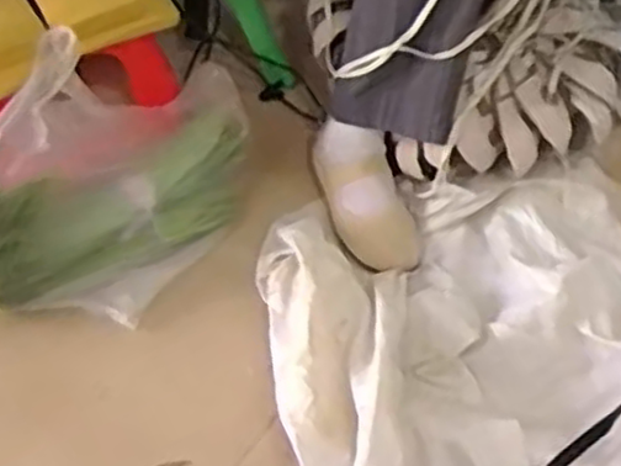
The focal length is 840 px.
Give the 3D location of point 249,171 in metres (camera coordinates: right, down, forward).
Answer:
(-0.083, -0.083, 1.147)

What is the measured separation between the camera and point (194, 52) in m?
1.247

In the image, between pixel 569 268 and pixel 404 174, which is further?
pixel 404 174

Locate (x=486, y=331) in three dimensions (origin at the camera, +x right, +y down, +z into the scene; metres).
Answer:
(0.198, 0.110, 0.949)

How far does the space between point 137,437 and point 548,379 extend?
0.466 m

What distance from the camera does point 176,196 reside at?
1.077 m

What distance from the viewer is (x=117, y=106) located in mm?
1034

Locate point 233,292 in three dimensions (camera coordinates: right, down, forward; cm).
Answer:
(-9.6, 7.5, 105.3)

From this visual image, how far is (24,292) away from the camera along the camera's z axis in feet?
3.371

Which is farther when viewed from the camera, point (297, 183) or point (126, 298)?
point (297, 183)

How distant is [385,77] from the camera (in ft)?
3.314

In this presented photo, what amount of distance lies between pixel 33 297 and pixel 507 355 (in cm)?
56.8

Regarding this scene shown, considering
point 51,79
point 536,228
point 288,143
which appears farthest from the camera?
point 288,143

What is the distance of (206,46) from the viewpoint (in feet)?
4.094

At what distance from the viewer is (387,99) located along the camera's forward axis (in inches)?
39.93

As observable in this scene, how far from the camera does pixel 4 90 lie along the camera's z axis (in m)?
0.964

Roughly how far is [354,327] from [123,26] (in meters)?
0.450

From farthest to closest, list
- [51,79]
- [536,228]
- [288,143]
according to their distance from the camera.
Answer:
[288,143] → [536,228] → [51,79]

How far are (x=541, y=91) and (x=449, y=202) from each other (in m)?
0.185

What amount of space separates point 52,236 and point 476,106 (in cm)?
53.2

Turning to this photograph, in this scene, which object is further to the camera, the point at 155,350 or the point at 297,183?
the point at 297,183

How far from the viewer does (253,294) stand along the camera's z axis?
104.8 centimetres

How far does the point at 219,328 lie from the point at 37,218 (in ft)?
0.826
